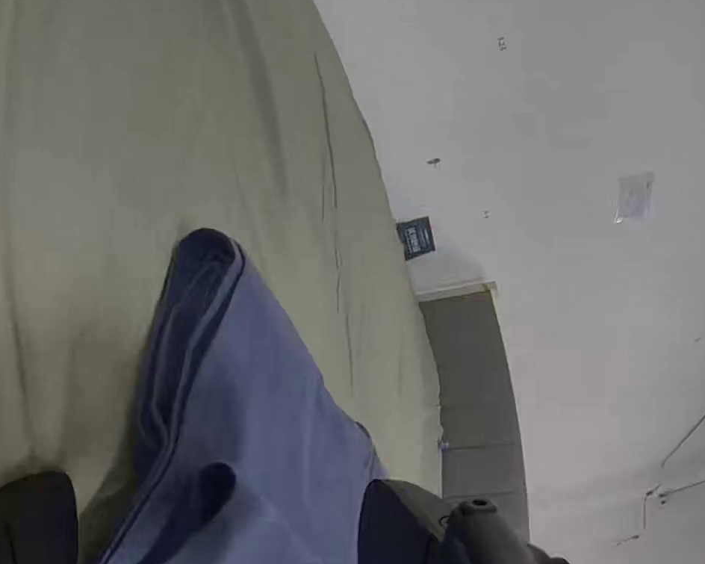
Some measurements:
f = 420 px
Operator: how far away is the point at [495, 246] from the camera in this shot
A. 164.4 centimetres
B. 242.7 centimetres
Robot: A.
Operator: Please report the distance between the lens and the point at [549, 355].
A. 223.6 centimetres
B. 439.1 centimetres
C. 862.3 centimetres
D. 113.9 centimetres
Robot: A.
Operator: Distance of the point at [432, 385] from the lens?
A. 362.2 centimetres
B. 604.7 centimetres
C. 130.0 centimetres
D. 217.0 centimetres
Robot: C.
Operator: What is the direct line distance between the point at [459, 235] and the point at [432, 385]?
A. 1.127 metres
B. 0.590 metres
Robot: B.
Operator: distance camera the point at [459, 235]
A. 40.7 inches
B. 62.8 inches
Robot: B.
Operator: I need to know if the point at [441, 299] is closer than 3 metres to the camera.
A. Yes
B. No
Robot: A.
